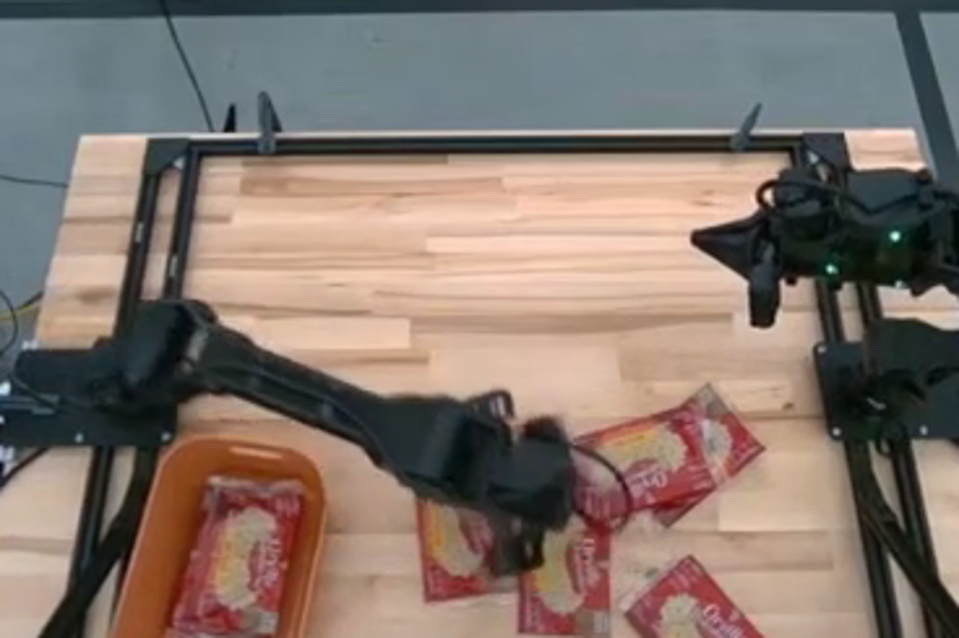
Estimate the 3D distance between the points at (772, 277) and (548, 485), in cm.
26.7
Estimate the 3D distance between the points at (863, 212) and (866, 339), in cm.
32.0
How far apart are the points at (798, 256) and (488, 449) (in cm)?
33.5
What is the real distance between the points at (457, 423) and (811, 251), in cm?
35.9
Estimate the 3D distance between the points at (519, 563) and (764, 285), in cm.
34.6
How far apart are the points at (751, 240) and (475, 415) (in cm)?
30.2
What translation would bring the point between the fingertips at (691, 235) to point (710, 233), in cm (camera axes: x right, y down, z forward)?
1.6, -0.2, -0.8
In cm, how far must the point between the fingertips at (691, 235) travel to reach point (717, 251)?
3.4
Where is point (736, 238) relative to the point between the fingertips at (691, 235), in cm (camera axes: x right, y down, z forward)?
3.3, 0.4, -4.0
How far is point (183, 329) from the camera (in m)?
0.71
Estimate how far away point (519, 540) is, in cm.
79.6
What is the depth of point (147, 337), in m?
0.69
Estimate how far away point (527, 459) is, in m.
0.71
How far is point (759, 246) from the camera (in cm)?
78.1
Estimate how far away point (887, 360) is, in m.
0.90
